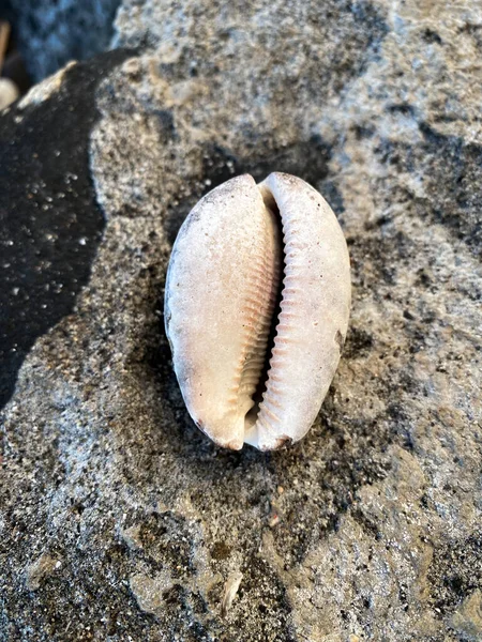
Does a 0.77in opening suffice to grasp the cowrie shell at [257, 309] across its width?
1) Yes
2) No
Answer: 2)
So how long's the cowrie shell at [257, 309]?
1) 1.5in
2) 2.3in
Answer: 2)
